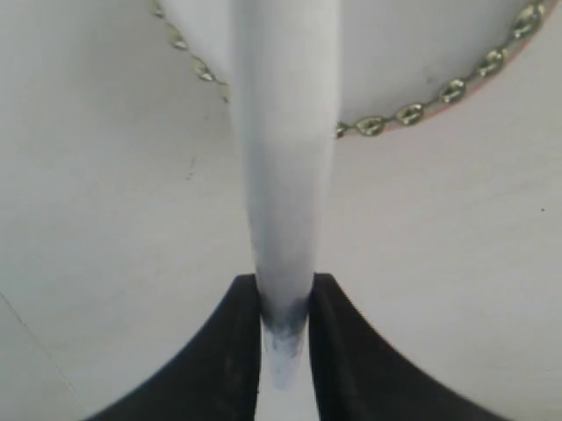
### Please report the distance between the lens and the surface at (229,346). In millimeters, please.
Approx. 81 millimeters

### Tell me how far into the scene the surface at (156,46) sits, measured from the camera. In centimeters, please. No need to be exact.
Approx. 26 centimeters

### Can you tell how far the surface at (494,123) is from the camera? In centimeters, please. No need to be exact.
Approx. 22 centimeters

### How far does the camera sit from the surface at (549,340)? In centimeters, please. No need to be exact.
Approx. 26 centimeters

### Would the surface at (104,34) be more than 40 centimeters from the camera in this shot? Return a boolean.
False

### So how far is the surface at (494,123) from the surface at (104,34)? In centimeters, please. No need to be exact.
Approx. 23 centimeters

